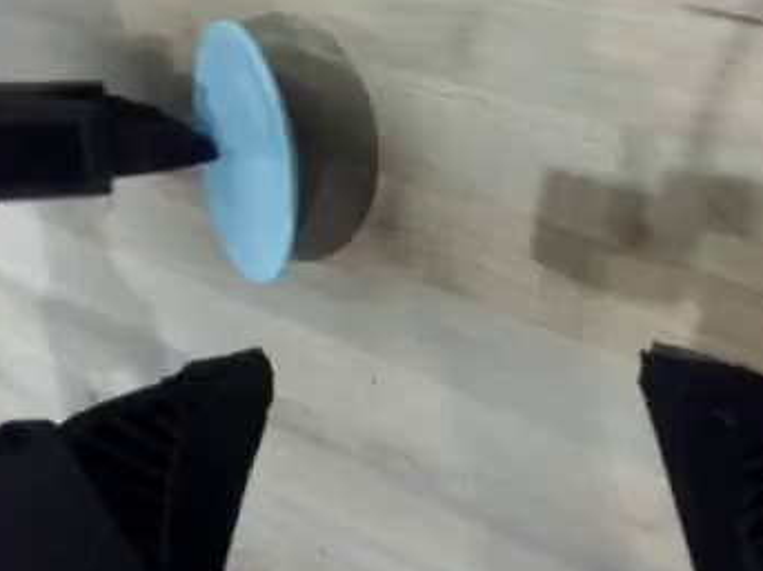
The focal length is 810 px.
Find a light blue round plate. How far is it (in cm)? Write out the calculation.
Position in the image: (250, 178)
Endpoints: (232, 22), (261, 280)
Span in pixels = sqrt((261 - 232)^2 + (280 - 22)^2) = 260 px
Actual span: about 11.1 cm
Distance = focal length * actual span / span in pixels = 810 * 11.1 / 260 = 34.6 cm
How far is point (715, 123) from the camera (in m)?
0.29
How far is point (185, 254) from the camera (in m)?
0.44
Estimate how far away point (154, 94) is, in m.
0.41
